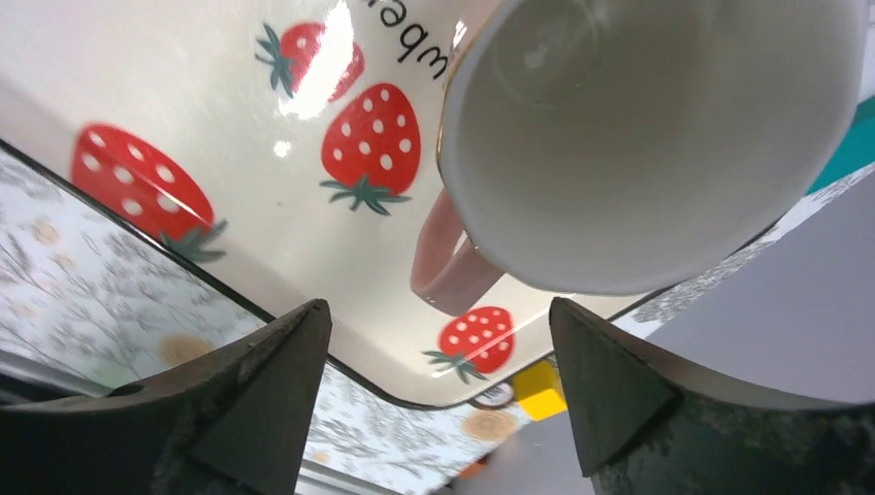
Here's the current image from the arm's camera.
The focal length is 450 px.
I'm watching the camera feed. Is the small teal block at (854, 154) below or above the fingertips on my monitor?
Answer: In the image, the small teal block at (854, 154) is above the fingertips.
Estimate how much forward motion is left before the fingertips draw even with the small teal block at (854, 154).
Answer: 8.5 cm more.
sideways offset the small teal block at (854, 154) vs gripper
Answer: Probably 19.2 cm right.
